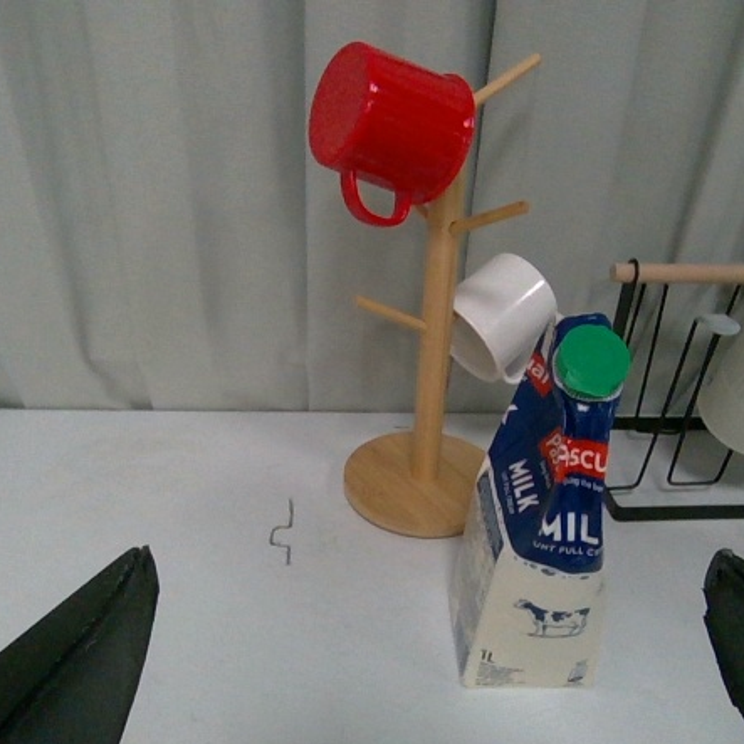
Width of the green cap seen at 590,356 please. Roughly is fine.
Roughly 3 cm.
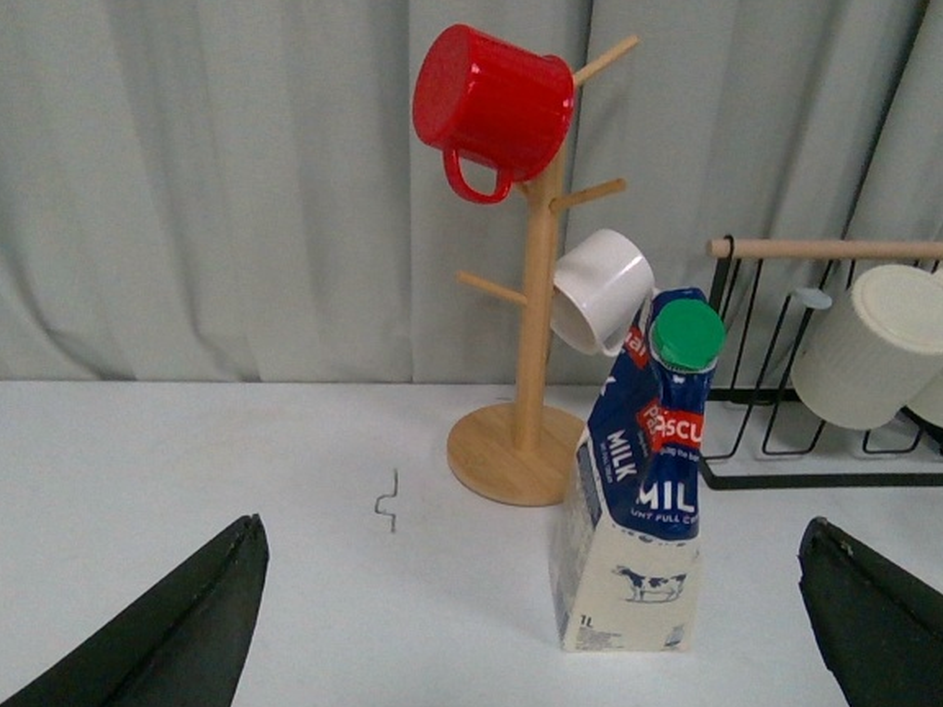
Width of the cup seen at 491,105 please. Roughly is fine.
Roughly 9 cm.
